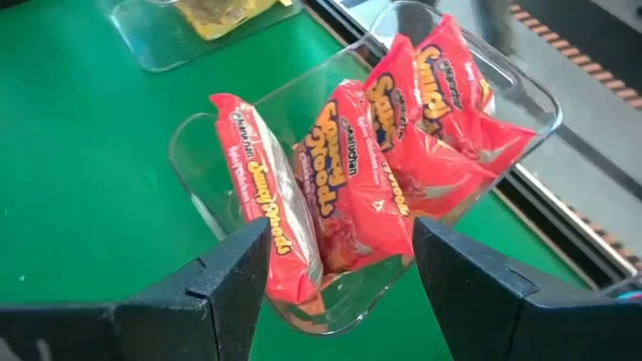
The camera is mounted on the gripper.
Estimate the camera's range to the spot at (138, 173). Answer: ~0.32 m
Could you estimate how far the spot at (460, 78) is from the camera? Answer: ~0.26 m
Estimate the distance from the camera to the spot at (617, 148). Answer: ~1.50 m
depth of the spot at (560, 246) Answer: ~0.30 m
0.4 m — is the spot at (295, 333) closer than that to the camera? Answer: yes
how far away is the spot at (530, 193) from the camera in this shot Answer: ~0.31 m
